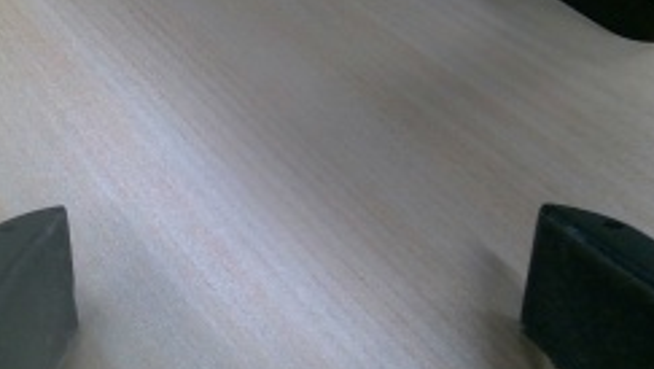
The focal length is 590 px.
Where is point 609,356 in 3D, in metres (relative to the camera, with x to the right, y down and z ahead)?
(0.034, 0.021, 0.077)

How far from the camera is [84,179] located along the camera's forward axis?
0.367 ft

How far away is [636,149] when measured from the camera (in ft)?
0.421

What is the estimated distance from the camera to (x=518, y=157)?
0.124 m

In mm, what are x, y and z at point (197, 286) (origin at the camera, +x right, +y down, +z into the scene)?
(-23, 18, 103)

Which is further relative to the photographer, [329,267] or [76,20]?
[76,20]

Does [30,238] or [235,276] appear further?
[235,276]

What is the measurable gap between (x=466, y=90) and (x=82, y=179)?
83mm

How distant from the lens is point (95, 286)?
0.101 metres

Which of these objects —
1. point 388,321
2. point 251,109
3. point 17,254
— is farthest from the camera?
point 251,109

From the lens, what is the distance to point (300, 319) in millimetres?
102

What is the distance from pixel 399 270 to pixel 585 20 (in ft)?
0.264

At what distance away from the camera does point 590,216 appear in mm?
87

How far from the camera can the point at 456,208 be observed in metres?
0.117

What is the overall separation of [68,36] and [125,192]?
46 millimetres

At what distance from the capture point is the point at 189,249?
107 mm

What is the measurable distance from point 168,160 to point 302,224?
3.1 cm

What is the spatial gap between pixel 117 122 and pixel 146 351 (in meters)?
0.050

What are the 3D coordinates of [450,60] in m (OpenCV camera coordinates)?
(0.027, -0.028, 0.137)

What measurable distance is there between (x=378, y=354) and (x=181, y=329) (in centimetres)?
3.4

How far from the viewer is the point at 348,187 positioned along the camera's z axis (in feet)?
0.384

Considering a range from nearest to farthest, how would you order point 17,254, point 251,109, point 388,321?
point 17,254 < point 388,321 < point 251,109
